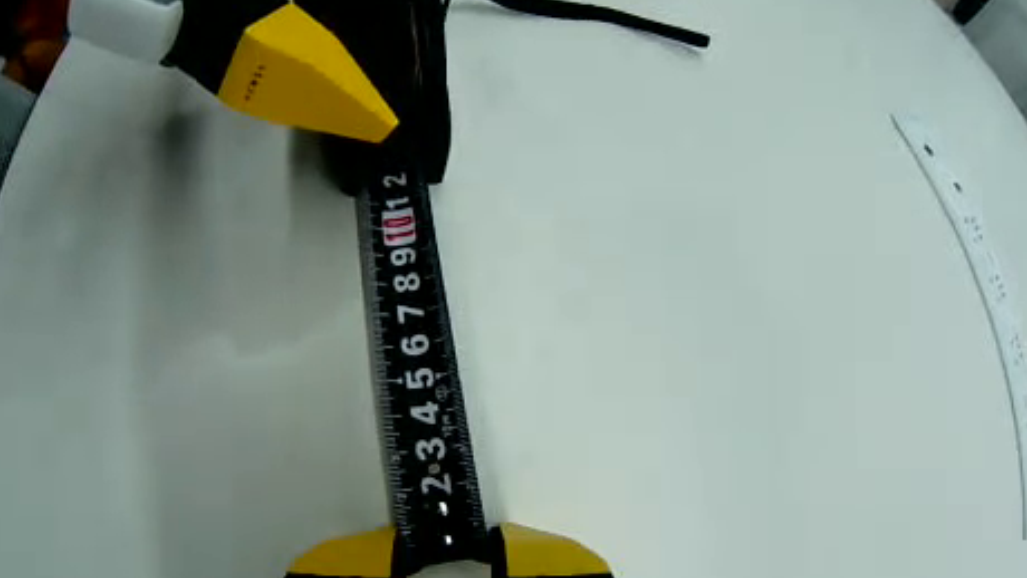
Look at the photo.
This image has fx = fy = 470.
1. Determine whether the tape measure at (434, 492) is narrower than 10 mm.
No.
